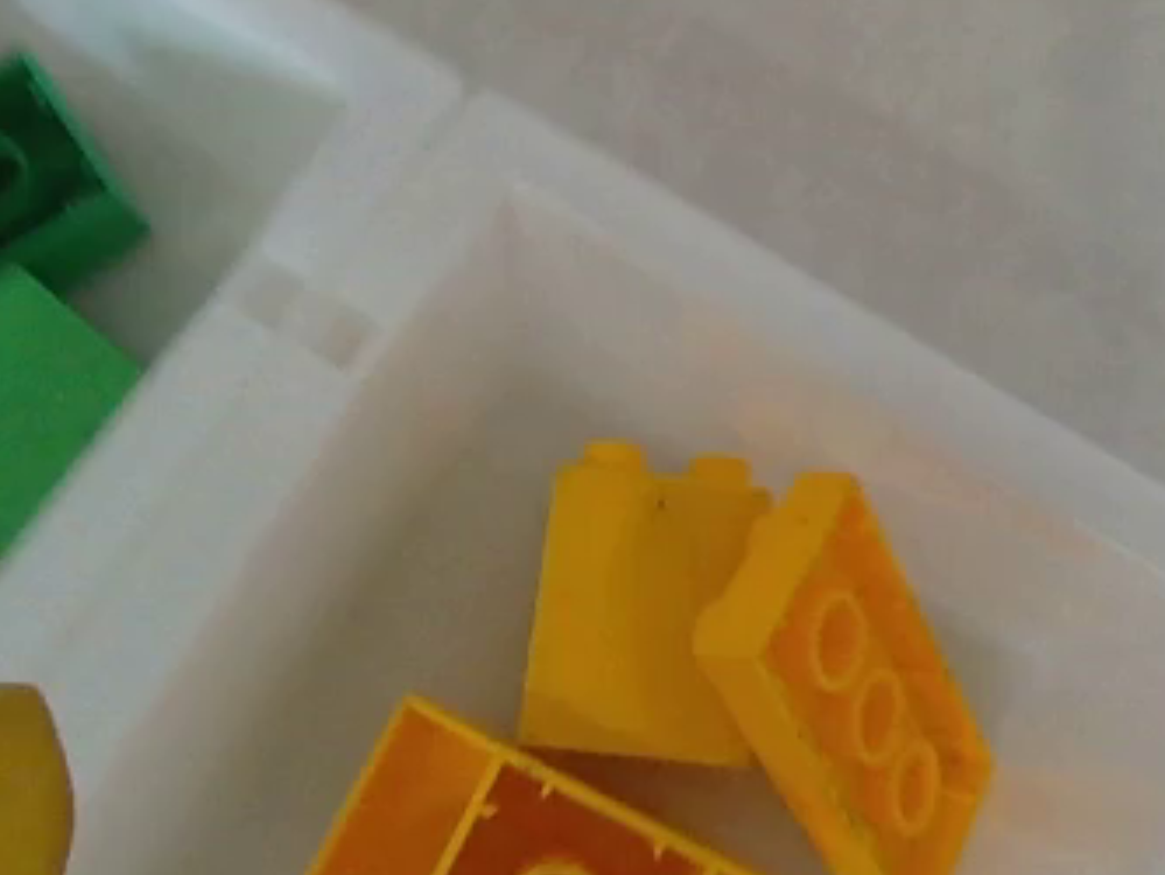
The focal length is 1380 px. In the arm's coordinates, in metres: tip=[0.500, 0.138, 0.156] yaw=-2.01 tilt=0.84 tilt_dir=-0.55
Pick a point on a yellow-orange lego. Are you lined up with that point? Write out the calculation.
Yellow-orange lego: at (820, 652)
Spot straight below the gripper: (648, 773)
Offset right in the picture ≈ 0.022 m
Offset up in the picture ≈ 0.015 m
Picture right, in the arm's axes = (cos(yaw), sin(yaw)) = (cos(-2.01), sin(-2.01)) = (-0.425, -0.905)
Picture up, in the arm's axes = (-sin(yaw), cos(yaw)) = (0.905, -0.425)
Move = offset right × picture right + offset up × picture up = 0.022 × (-0.425, -0.905) + 0.015 × (0.905, -0.425) = (0.004, -0.026) m
New position = tip + move = (0.500, 0.138) + (0.004, -0.026) = (0.504, 0.112) m
Length of the move = √(0.004² + (-0.026)²) = 0.026 m
Lined up (within 0.02 m)? 0.026 ≥ 0.02, so no
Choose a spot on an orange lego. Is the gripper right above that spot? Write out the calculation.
Orange lego: at (641, 547)
Spot straight below the gripper: (648, 773)
Offset right in the picture ≈ -0.002 m
Offset up in the picture ≈ 0.030 m
Picture right, in the arm's axes = (cos(yaw), sin(yaw)) = (cos(-2.01), sin(-2.01)) = (-0.425, -0.905)
Picture up, in the arm's axes = (-sin(yaw), cos(yaw)) = (0.905, -0.425)
Move = offset right × picture right + offset up × picture up = -0.002 × (-0.425, -0.905) + 0.030 × (0.905, -0.425) = (0.028, -0.011) m
New position = tip + move = (0.500, 0.138) + (0.028, -0.011) = (0.528, 0.127) m
Length of the move = √(0.028² + (-0.011)²) = 0.030 m
Lined up (within 0.02 m)? 0.030 ≥ 0.02, so no
